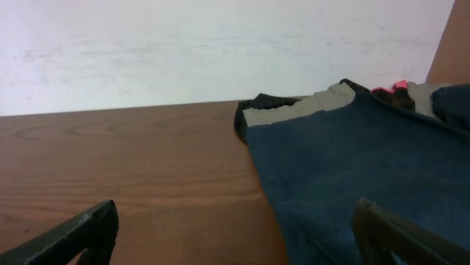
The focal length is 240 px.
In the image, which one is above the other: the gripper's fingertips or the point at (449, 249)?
In the image, the gripper's fingertips are above the point at (449, 249).

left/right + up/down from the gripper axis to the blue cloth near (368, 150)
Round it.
Go 0.21 m to the right and 0.11 m down.

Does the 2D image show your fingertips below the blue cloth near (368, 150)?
Yes.

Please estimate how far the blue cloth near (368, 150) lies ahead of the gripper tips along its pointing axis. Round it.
Something like 0.25 m.

